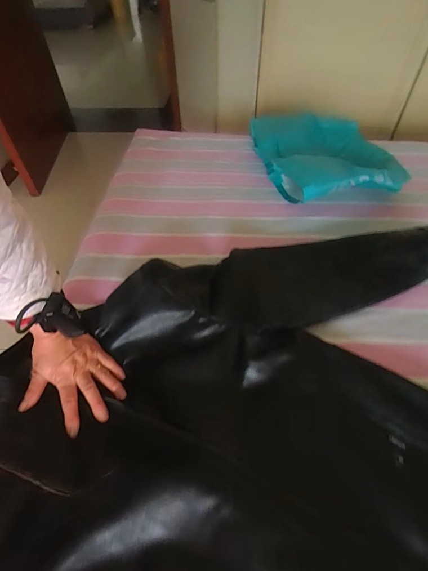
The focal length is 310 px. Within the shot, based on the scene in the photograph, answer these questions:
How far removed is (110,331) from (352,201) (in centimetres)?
62.3

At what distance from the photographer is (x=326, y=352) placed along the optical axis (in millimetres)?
474

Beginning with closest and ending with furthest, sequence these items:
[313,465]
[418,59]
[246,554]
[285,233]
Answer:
[246,554] < [313,465] < [285,233] < [418,59]

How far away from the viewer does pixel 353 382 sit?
44.4 cm

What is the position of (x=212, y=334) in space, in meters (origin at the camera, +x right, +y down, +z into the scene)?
(-0.002, 0.075, 0.479)

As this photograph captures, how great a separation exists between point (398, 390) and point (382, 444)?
80mm

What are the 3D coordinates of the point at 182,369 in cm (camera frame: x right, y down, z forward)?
(-4.7, 12.4, 46.1)

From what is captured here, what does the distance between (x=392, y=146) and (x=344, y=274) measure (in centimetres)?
58.7

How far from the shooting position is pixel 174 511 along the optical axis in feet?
1.105

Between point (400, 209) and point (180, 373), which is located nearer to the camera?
point (180, 373)

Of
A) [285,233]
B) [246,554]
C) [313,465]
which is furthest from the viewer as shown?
[285,233]

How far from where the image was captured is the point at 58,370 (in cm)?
45.3

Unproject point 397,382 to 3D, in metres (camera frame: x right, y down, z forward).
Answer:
(0.260, 0.137, 0.444)

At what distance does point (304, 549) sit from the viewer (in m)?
0.320

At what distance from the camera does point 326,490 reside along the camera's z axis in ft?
1.180

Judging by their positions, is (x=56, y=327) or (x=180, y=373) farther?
(x=180, y=373)

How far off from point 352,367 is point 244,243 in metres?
0.328

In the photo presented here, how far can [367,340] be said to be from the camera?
514mm

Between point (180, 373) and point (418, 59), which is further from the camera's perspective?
point (418, 59)

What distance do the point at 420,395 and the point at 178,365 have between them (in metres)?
0.340

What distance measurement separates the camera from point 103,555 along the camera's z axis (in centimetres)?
31.0

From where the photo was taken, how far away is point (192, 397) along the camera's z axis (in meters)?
0.437

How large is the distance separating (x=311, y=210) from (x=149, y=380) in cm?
52.6
